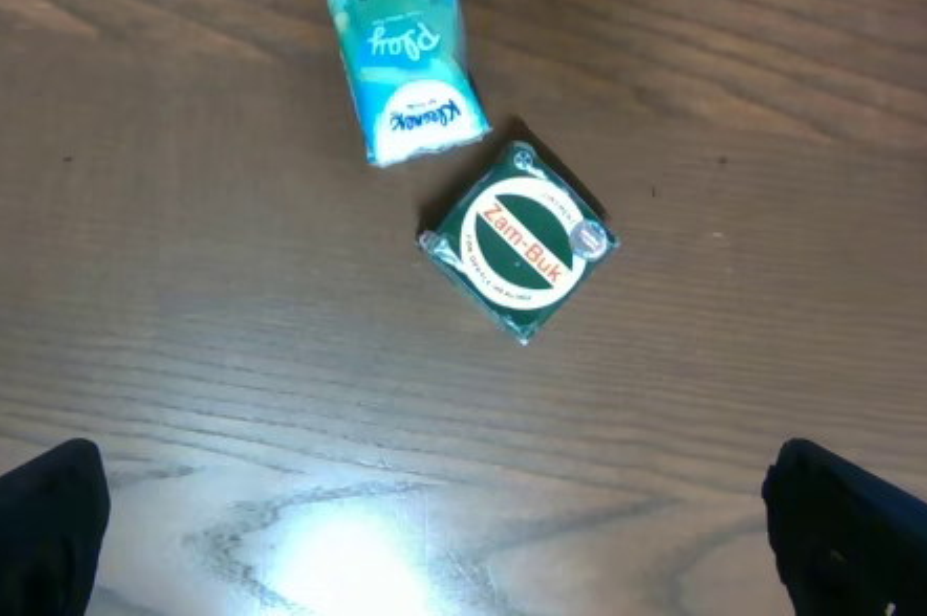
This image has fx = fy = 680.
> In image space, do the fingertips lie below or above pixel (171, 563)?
Above.
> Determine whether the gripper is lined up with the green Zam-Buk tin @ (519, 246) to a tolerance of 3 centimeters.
No.
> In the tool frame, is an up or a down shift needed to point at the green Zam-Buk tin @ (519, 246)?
Down.
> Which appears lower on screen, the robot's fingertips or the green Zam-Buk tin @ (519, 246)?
The robot's fingertips.
